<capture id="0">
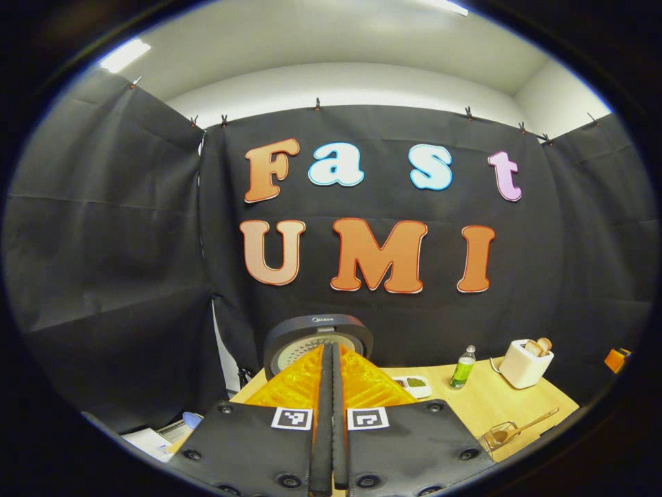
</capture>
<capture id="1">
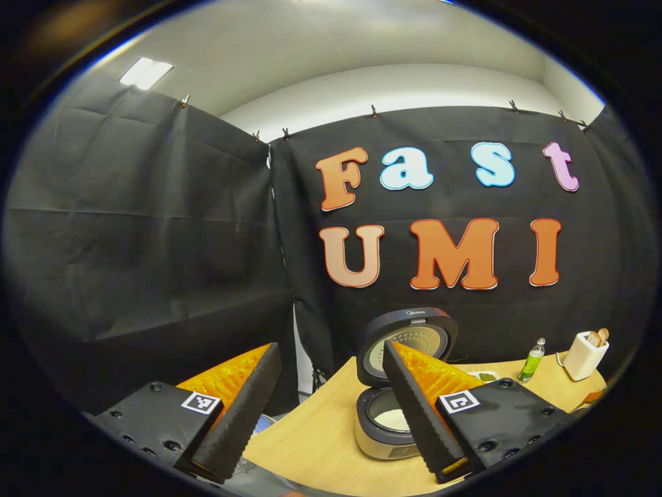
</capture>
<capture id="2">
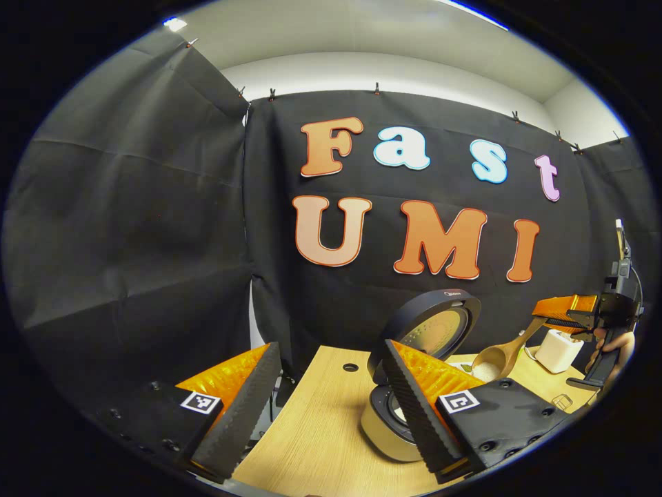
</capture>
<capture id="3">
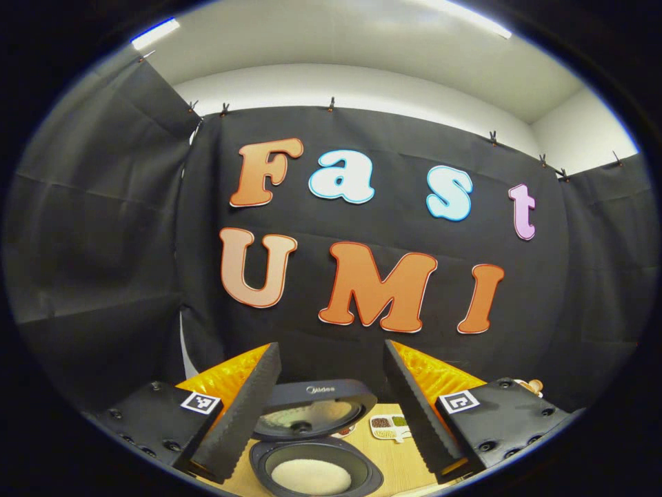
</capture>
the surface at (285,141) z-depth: 0.80 metres
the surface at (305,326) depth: 0.73 metres
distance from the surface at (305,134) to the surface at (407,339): 0.98 metres
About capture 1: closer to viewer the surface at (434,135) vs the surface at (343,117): the surface at (434,135)
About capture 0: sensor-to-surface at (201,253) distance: 1.00 metres
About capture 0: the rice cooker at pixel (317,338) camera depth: 0.38 metres
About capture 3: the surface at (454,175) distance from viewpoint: 0.72 metres
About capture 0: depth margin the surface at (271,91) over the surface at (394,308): 0.13 metres
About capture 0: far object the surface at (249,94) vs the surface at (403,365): the surface at (249,94)
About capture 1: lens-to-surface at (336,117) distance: 1.06 metres
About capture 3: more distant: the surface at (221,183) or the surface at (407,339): the surface at (221,183)
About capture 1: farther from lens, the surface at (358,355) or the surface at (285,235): the surface at (285,235)
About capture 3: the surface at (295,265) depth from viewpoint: 0.75 metres
